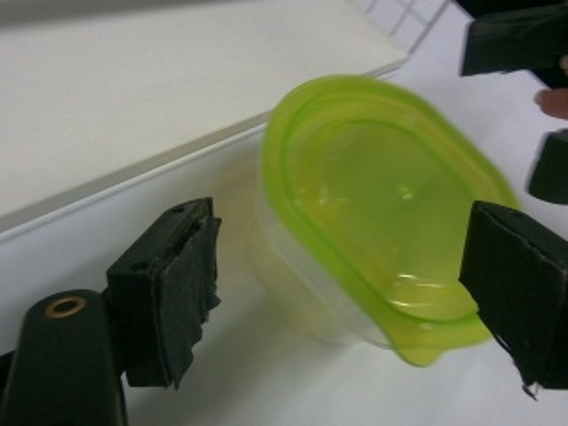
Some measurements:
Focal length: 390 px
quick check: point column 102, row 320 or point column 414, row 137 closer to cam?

Point column 102, row 320

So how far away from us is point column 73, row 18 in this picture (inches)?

About 7.0in

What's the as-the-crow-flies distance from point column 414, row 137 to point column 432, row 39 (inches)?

About 9.8in

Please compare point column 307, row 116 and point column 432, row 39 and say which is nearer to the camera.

Point column 307, row 116

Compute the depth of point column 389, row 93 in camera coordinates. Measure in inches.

About 6.0in

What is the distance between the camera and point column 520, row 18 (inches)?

About 6.1in

